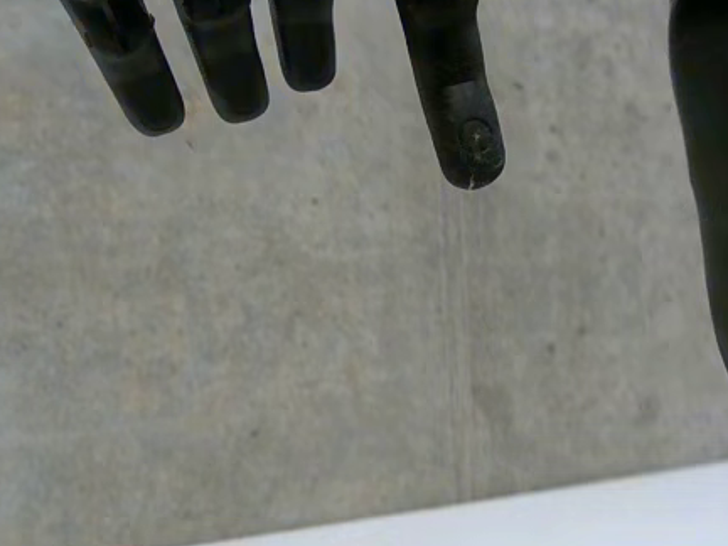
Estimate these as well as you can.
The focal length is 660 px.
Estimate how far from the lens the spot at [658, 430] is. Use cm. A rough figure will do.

71 cm.

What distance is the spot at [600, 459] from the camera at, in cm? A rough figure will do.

70 cm.

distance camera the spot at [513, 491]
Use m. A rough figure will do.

0.68 m.

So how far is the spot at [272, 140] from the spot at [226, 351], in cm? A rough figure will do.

20 cm.

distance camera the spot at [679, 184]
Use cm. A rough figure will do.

70 cm.

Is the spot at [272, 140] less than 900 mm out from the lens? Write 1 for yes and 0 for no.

1

